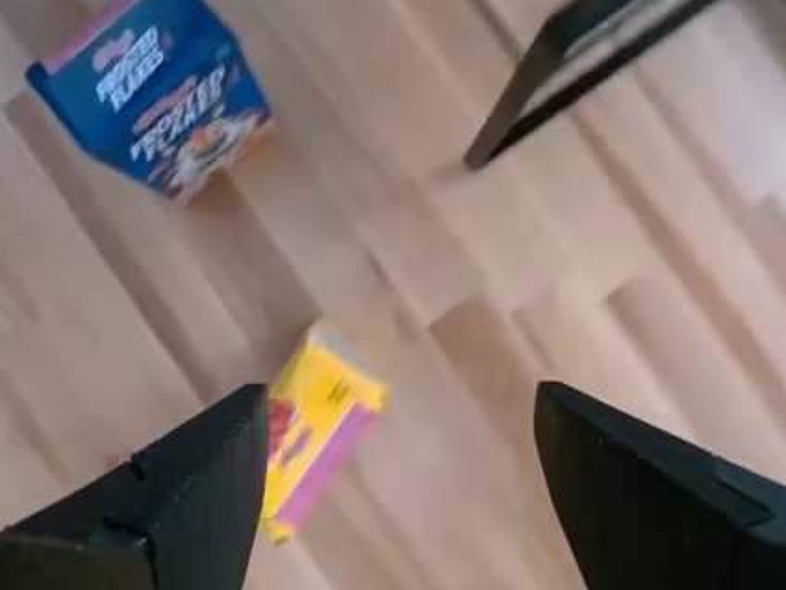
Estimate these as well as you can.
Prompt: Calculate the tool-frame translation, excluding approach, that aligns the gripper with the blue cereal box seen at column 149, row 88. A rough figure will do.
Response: left by 0.09 m and up by 0.05 m

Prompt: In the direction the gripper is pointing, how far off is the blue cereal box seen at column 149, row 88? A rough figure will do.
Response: 0.15 m

